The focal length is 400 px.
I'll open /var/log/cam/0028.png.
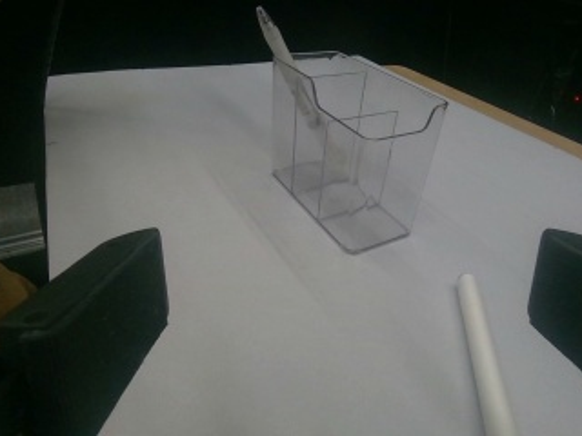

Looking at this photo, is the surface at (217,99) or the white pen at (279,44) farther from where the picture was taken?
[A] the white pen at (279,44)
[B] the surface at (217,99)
B
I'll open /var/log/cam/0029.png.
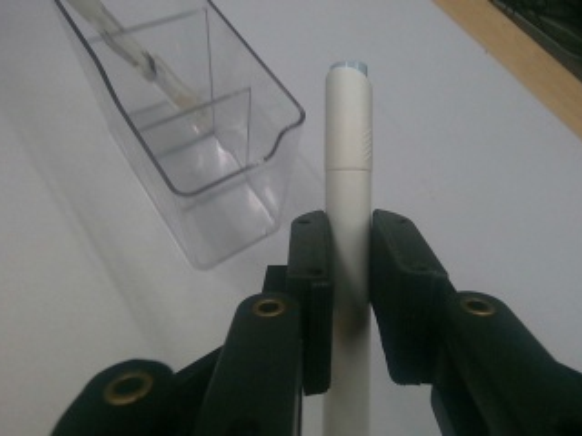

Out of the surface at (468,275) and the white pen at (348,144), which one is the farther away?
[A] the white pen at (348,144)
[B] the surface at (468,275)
B
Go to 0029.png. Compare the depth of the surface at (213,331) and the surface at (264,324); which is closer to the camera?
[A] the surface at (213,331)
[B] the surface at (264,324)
B
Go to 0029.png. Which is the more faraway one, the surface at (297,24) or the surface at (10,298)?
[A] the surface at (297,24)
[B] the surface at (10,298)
A
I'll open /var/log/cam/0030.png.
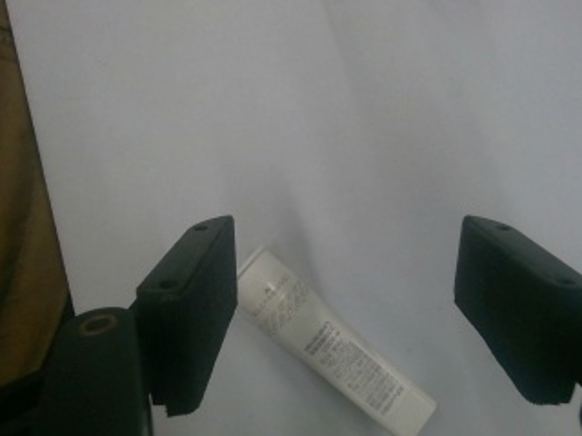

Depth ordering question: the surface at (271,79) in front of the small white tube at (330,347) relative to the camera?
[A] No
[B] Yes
A
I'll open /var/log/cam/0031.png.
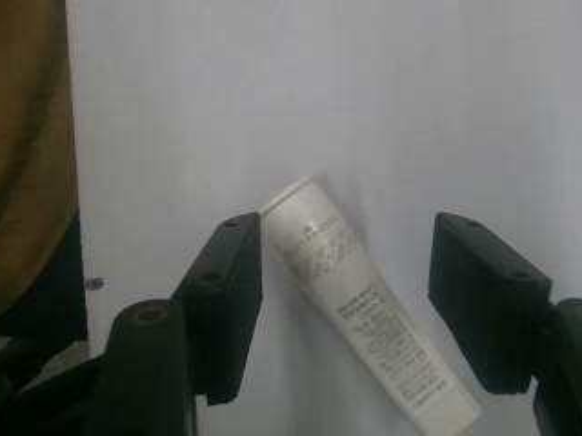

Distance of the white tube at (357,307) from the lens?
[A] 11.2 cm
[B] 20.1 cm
A
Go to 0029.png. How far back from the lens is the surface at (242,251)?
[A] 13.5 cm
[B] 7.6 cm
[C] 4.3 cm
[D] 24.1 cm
D
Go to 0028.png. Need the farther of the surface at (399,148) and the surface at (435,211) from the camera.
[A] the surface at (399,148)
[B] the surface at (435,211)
B
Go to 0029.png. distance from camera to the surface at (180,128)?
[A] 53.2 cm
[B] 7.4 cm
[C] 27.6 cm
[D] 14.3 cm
C
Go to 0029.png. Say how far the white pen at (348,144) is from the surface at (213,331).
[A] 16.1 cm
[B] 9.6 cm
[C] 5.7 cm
A
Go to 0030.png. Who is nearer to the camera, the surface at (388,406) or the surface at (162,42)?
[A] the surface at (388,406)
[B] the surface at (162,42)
A
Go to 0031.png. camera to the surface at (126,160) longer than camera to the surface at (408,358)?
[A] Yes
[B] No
A
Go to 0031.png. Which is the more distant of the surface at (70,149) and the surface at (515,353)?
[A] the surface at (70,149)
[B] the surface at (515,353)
A
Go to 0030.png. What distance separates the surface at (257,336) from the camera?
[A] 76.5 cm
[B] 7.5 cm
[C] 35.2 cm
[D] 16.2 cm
D
